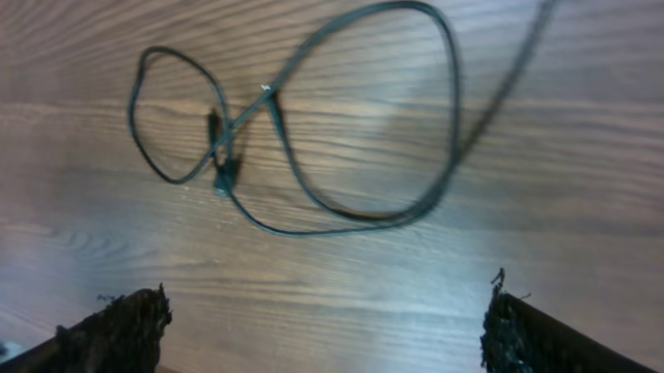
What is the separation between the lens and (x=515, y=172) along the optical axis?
0.215 meters

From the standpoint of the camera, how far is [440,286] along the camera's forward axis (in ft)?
0.852

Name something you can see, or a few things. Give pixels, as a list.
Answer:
- cables (221, 189)

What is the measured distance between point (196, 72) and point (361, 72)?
0.143 m

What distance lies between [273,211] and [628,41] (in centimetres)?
25.9

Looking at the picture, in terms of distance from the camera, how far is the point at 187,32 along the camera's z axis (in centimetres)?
27.3

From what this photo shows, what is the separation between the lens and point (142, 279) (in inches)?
15.81

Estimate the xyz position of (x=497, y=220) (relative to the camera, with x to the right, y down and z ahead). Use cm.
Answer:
(11.5, 2.4, 22.8)

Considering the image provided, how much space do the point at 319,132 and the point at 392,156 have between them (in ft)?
0.194

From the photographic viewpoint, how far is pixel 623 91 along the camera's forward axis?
0.182 meters

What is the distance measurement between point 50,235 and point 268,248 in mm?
347

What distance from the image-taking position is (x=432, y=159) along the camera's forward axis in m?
0.232

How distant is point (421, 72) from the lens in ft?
0.711

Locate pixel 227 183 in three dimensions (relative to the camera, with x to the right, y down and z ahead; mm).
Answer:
(-90, -1, 298)

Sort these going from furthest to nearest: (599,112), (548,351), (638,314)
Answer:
(638,314), (599,112), (548,351)

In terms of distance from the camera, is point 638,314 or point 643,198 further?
point 638,314

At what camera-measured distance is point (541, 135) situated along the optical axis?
203 millimetres

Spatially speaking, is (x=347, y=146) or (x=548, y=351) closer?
(x=548, y=351)
